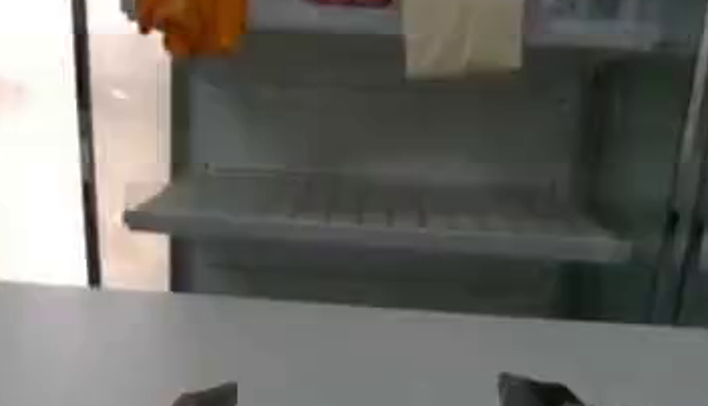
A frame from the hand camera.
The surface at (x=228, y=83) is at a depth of 59.6 inches.
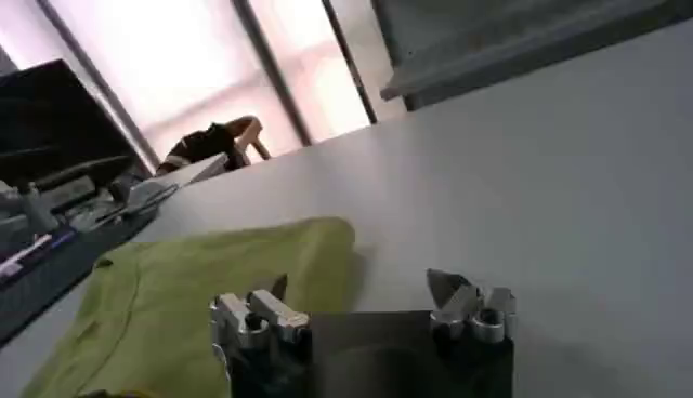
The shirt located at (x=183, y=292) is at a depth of 12.4 inches.
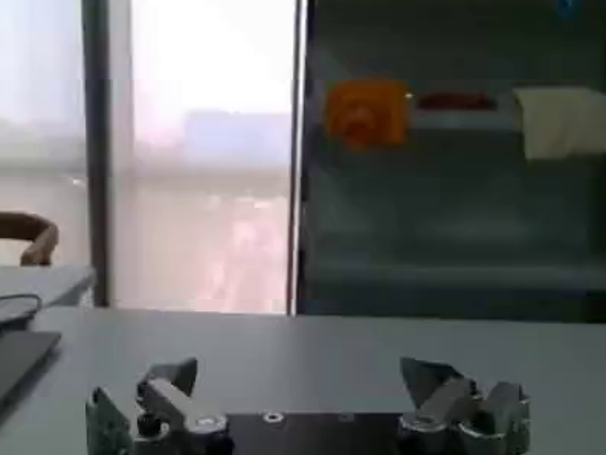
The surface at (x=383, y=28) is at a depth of 59.5 inches.
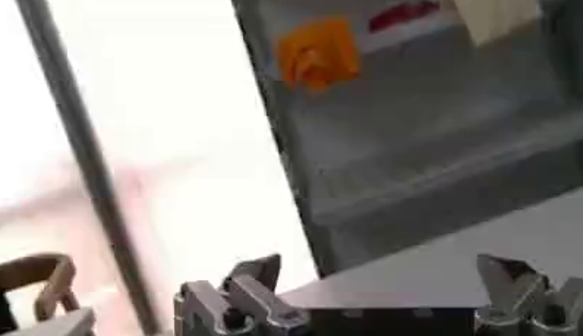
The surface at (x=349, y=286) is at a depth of 22.8 inches.
